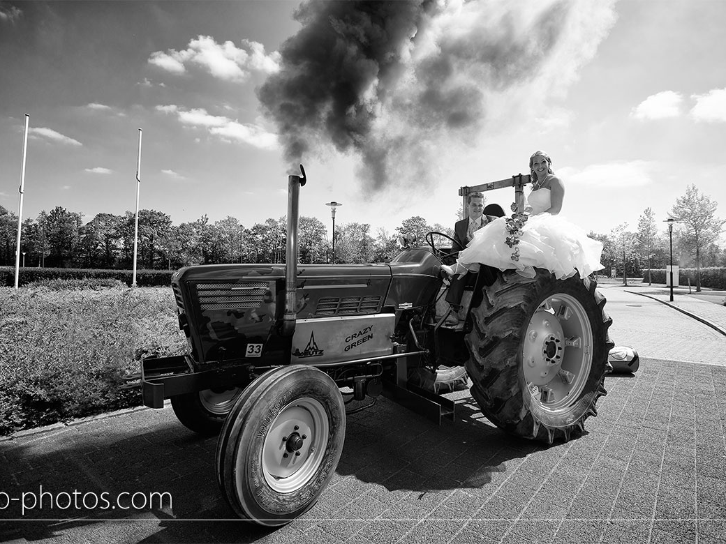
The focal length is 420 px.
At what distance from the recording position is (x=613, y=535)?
2360 millimetres

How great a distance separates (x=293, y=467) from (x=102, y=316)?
561cm

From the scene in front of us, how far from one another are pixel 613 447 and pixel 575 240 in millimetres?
1759

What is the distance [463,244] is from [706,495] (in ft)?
9.13

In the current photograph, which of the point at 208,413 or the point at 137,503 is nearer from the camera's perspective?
the point at 137,503

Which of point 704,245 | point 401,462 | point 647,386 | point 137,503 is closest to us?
point 137,503

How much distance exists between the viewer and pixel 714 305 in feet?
55.1

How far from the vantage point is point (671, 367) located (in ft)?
21.1

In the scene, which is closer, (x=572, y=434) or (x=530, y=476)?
(x=530, y=476)

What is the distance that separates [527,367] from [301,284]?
2.30 metres

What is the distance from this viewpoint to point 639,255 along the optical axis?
48.4m

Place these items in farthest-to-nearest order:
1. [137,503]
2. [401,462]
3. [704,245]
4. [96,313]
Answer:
[704,245] → [96,313] → [401,462] → [137,503]

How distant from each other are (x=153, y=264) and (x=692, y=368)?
43.3m

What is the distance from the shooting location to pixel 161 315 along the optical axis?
769 centimetres

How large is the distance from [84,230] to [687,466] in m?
61.8

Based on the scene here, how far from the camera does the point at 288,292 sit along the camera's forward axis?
8.89 ft

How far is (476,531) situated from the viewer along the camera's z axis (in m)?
2.39

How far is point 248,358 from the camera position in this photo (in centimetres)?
296

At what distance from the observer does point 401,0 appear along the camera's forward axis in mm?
4635

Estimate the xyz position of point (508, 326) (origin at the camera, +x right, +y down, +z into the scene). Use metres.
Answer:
(1.13, 0.42, 3.29)

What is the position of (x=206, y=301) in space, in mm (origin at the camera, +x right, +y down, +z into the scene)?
(-1022, 194, 2740)

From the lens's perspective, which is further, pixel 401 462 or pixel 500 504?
pixel 401 462

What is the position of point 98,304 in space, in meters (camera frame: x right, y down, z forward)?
(-5.17, 0.64, 8.21)
